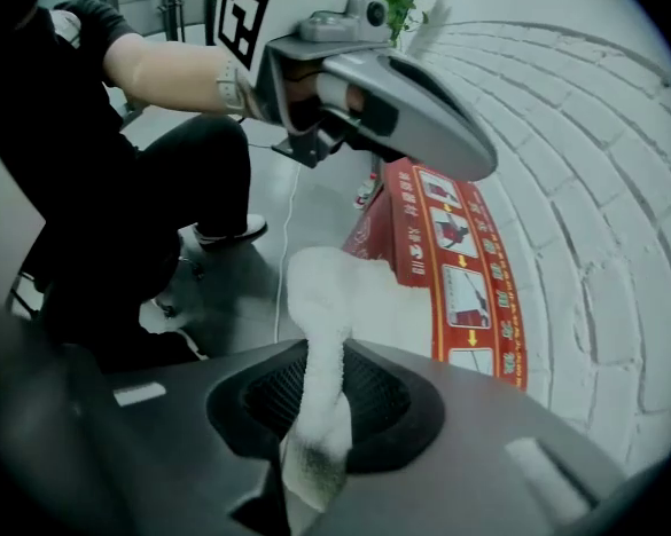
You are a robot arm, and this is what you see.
Is the surface at x=254, y=132 nearer the camera than the cloth near x=322, y=345, or is it the reverse?
A: the cloth near x=322, y=345
B: the surface at x=254, y=132
Answer:
A: the cloth near x=322, y=345
Any idea how far the cloth near x=322, y=345 is from the surface at x=341, y=133?
A: 0.238 meters
B: 0.145 meters
Answer:
B: 0.145 meters
Need depth of the surface at x=270, y=117 from the camera.
A: 0.088 meters
B: 0.011 meters
C: 0.022 meters
D: 0.044 meters
Answer:
A: 0.088 meters
How far away from the viewer does the surface at x=486, y=333 sit?
A: 0.136 meters
B: 0.056 meters
C: 0.087 meters
D: 0.036 meters
Answer:
A: 0.136 meters
How far is the surface at x=275, y=140 from where the picture was taken?
A: 1.928 meters
B: 1.010 meters
C: 3.682 meters
D: 0.529 meters
Answer:
B: 1.010 meters
Find the real distance, not the image one, between the surface at x=320, y=222 and the surface at x=254, y=132.
A: 3.335 meters
B: 0.984 meters
C: 1.811 meters
Answer:
B: 0.984 meters
What's the length of the vector from the surface at x=270, y=117 to the surface at x=486, y=333?
A: 0.070 meters
B: 0.168 meters
C: 0.109 meters
D: 0.261 meters
Answer:
D: 0.261 meters
